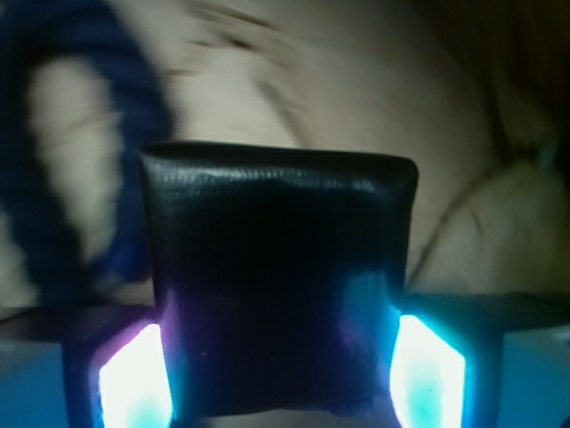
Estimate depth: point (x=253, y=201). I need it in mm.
Approximately 68mm.
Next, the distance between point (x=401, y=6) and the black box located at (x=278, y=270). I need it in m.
Approximately 0.089m.
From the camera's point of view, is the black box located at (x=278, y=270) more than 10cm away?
No.
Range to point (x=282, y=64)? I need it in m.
Approximately 0.088m.
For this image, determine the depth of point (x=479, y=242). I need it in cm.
Approximately 10.4cm.
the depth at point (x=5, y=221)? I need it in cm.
Approximately 7.3cm.
